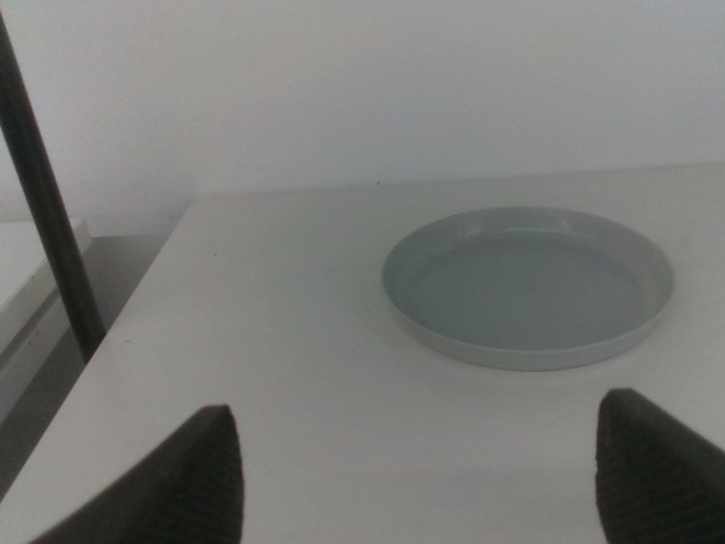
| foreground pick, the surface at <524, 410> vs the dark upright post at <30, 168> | the surface at <524, 410> |
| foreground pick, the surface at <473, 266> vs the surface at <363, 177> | the surface at <473, 266> |
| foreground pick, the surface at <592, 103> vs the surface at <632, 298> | the surface at <632, 298> |
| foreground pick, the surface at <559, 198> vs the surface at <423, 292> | the surface at <423, 292> |
